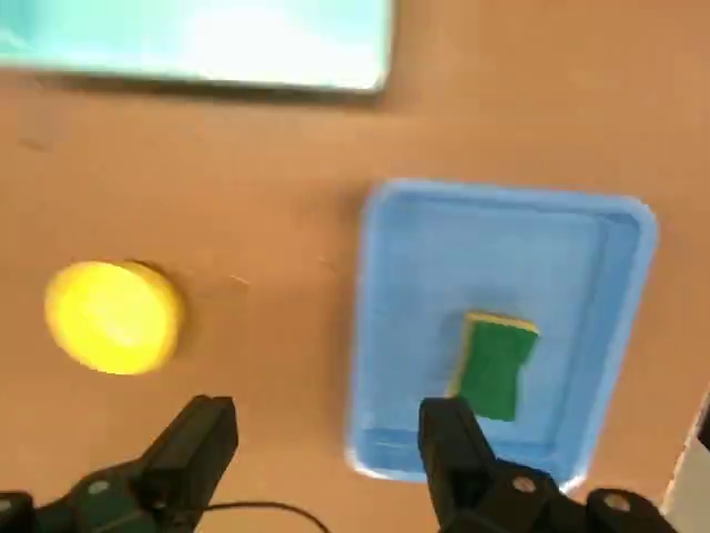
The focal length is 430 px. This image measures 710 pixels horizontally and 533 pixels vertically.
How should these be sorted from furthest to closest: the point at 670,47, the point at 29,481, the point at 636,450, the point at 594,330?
the point at 29,481 > the point at 636,450 > the point at 594,330 > the point at 670,47

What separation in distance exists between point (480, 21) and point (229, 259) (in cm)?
31.8

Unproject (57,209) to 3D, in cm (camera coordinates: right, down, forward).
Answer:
(-30.7, -6.3, 43.4)

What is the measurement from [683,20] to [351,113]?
282mm

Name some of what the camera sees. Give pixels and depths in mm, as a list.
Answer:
- sponge (494, 360): 424 mm
- yellow bowl (112, 317): 447 mm
- dark blue tray (388, 334): 453 mm

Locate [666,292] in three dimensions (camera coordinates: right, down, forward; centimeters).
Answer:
(30.5, 2.1, 42.2)

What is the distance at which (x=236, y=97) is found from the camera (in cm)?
39.0

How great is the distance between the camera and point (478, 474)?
97mm

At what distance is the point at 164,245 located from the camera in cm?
43.9

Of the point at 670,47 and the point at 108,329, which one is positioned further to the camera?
the point at 108,329

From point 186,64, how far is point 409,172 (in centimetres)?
22.3

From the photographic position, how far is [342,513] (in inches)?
20.97

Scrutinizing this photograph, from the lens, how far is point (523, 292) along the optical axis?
1.410 ft

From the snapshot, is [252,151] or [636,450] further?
[636,450]

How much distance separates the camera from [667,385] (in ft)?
1.486

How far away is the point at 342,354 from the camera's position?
0.465 meters

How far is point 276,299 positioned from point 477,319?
20.5 cm

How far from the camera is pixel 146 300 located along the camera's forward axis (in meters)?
0.433
